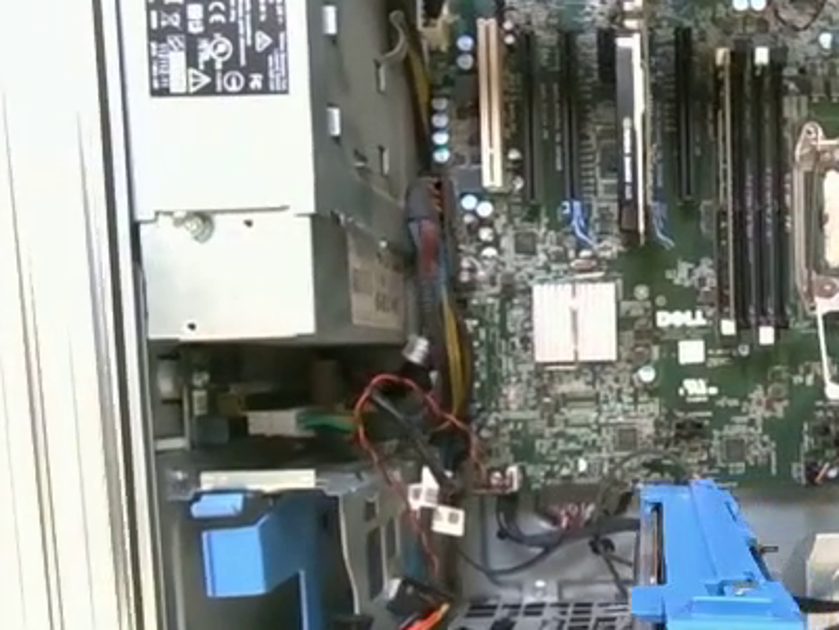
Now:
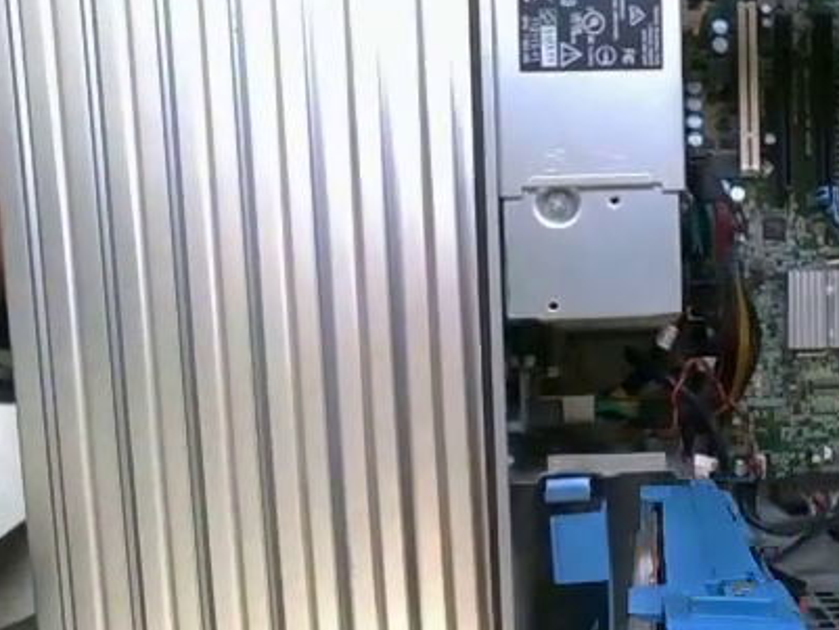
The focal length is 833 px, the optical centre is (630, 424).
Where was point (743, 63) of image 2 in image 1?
[484, 80]
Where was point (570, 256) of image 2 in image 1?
[205, 278]
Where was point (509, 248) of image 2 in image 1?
[146, 270]
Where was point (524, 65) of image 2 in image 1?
[153, 91]
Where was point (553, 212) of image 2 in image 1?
[190, 235]
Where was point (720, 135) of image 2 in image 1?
[471, 150]
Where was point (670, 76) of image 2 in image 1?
[297, 101]
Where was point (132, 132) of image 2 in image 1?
out of view
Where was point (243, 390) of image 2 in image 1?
[18, 402]
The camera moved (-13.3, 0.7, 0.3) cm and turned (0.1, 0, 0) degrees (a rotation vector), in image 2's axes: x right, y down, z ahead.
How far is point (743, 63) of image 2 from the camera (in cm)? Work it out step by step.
Match in image 1: (484, 80)
Lens distortion: small
Without the rotation = (484, 80) rotated by (-0.1, 0, 0) degrees = (484, 82)
Shift in x = 484 - 743 = -259 px
Pixels from centre = 484 - 630 = -146 px
Depth = (focal length * move right - pixels from centre * move ahead) / shift = (833 * (-13.3) - (-146) * 0.3) / (-259) = (-11078.9 - (-43.8)) / (-259) = -11035.1 / (-259) = 42.6 cm
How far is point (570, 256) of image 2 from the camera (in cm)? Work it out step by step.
Match in image 1: (205, 278)
Lens distortion: small
Without the rotation = (205, 278) rotated by (-0.1, 0, 0) degrees = (205, 279)
Shift in x = 205 - 570 = -365 px
Pixels from centre = 205 - 630 = -425 px
Depth = (focal length * move right - pixels from centre * move ahead) / shift = (833 * (-13.3) - (-425) * 0.3) / (-365) = (-11078.9 - (-127.5)) / (-365) = -10951.4 / (-365) = 30.0 cm
